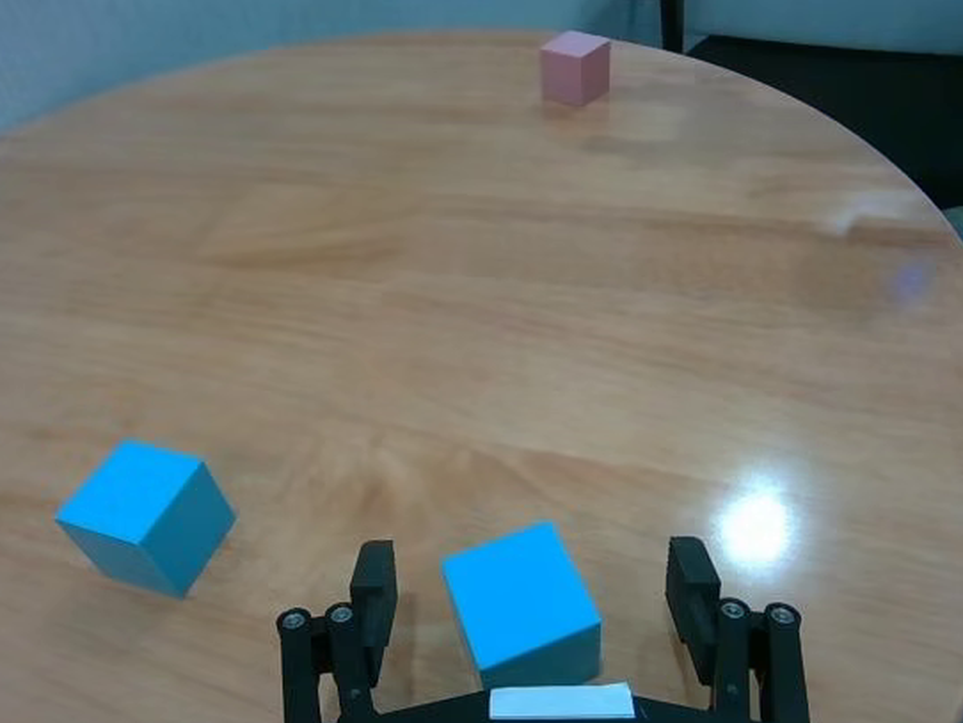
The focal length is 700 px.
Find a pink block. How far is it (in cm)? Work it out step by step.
Location: (576, 59)
Edge pixels: (575, 32), (575, 105)
Size in the image = 105 - 32 = 73 px
Physical size: about 4.2 cm
Distance = focal length * physical size / size in the image = 700 * 4.2 / 73 = 40.3 cm
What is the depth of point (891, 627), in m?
0.179
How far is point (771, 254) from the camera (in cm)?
29.5
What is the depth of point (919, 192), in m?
0.317
